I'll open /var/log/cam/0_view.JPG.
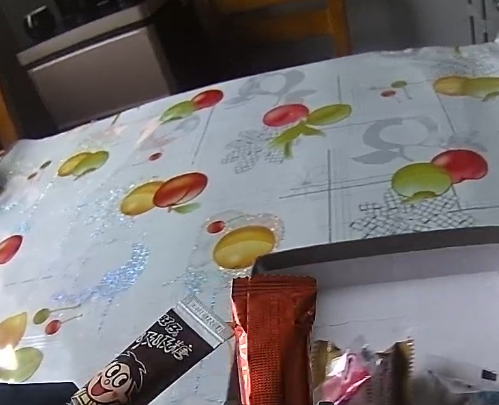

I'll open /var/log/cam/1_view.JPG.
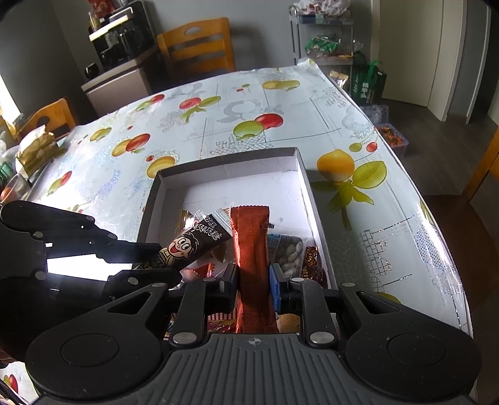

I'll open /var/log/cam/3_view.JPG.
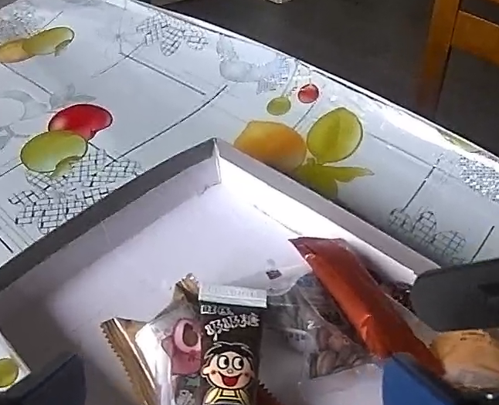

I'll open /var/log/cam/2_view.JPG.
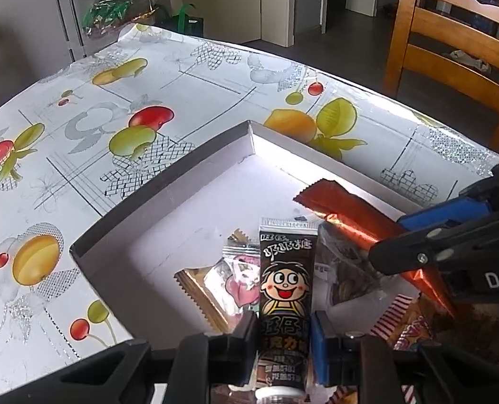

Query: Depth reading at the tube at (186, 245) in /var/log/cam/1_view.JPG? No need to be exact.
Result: 19 cm
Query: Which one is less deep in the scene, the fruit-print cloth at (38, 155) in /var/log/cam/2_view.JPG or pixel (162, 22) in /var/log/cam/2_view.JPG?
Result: the fruit-print cloth at (38, 155) in /var/log/cam/2_view.JPG
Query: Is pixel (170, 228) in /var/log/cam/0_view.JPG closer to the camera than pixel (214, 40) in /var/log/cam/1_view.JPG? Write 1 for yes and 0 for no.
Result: 1
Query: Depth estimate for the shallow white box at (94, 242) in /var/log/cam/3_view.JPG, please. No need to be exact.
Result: 35 cm
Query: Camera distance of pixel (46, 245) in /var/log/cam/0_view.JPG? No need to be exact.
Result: 54 cm
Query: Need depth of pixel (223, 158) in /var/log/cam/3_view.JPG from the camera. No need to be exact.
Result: 40 cm
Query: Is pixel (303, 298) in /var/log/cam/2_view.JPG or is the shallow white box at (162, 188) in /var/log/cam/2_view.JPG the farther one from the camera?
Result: the shallow white box at (162, 188) in /var/log/cam/2_view.JPG
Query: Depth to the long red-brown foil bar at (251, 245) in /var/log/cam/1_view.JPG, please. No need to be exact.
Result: 16 cm
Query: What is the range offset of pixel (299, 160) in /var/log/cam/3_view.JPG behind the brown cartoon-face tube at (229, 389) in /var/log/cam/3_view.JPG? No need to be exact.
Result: 19 cm
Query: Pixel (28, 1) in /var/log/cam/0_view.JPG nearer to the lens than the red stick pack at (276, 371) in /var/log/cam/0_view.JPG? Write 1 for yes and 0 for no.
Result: 0
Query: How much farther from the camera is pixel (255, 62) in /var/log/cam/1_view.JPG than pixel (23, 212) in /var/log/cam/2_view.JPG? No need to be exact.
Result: 95 cm
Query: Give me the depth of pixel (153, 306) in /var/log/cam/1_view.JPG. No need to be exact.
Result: 7 cm
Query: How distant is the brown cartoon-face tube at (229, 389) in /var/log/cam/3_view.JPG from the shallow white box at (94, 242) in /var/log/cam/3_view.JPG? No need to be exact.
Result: 14 cm
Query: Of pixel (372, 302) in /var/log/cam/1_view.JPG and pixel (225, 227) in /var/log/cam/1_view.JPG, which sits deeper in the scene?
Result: pixel (225, 227) in /var/log/cam/1_view.JPG
